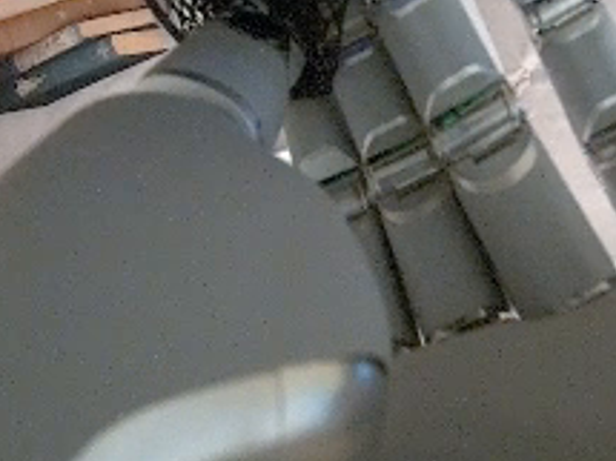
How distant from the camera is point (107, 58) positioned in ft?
1.42

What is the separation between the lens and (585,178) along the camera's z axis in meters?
0.45

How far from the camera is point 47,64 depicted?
1.409 feet

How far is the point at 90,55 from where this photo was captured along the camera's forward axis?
1.416ft

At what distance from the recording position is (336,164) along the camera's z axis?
0.13 metres

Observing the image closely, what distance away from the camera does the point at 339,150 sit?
0.13 metres
